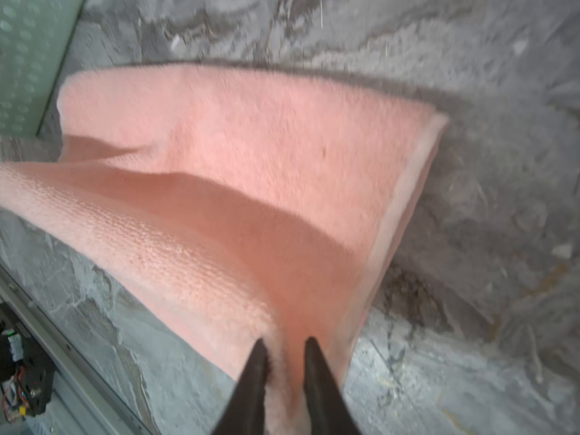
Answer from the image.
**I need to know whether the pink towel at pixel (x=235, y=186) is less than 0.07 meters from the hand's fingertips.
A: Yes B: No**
B: No

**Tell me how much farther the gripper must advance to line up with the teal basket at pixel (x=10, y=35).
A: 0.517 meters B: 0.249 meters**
B: 0.249 meters

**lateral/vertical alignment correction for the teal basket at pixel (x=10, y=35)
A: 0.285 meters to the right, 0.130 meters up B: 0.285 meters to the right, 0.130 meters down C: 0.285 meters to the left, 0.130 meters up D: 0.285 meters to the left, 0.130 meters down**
C: 0.285 meters to the left, 0.130 meters up

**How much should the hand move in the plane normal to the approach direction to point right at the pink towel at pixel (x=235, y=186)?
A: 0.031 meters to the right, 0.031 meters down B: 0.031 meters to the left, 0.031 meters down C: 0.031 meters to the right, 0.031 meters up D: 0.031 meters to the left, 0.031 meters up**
D: 0.031 meters to the left, 0.031 meters up

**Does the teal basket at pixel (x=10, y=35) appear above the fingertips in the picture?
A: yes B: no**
A: yes

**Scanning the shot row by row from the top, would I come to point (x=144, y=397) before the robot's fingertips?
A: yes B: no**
B: no

